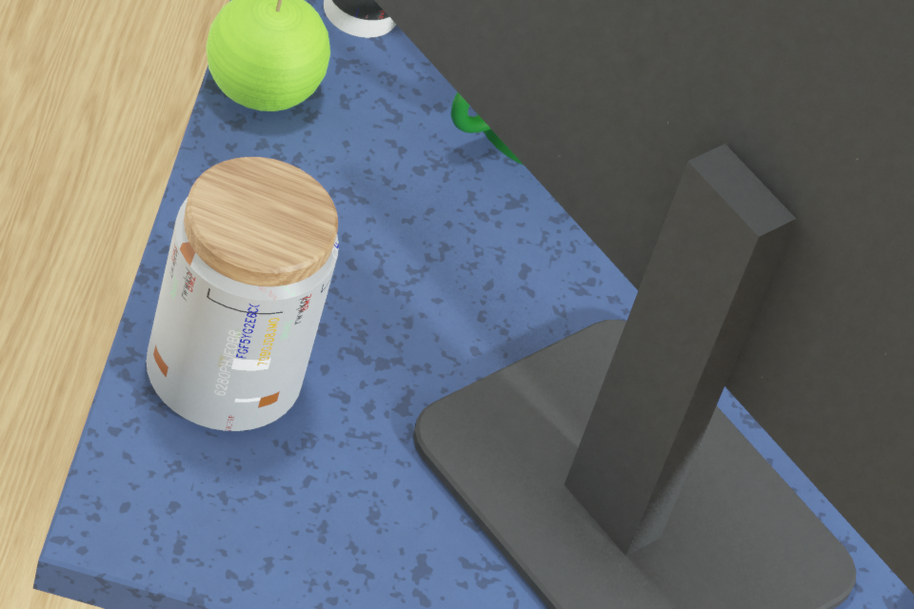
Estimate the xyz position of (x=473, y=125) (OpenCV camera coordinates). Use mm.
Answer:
(10, -106, 2054)

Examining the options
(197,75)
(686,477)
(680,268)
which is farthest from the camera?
(197,75)

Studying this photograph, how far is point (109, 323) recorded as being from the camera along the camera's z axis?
294.6 cm

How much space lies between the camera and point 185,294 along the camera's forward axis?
1.835m

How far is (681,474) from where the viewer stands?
1858mm

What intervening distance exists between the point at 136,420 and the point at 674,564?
303 mm

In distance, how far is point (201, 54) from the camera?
10.387 ft

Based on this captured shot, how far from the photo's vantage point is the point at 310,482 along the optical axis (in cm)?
189.5

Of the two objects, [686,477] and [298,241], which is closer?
[298,241]

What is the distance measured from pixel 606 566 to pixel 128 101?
1320 millimetres

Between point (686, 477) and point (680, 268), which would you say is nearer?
point (680, 268)

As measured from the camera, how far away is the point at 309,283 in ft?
5.986

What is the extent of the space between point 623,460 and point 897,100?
0.326m

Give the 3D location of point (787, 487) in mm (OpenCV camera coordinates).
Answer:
(185, 102, 1948)

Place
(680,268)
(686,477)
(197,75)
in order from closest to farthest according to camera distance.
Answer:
(680,268) < (686,477) < (197,75)

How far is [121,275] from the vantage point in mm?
2982

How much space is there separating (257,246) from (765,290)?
0.266 m

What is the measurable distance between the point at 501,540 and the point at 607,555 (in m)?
0.059

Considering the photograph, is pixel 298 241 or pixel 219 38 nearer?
pixel 298 241

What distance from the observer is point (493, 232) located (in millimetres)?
2038

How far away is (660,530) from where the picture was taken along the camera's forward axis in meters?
1.899

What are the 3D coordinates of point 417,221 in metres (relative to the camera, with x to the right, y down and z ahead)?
(-0.023, -0.049, 2.032)

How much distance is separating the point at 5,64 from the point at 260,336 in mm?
1327
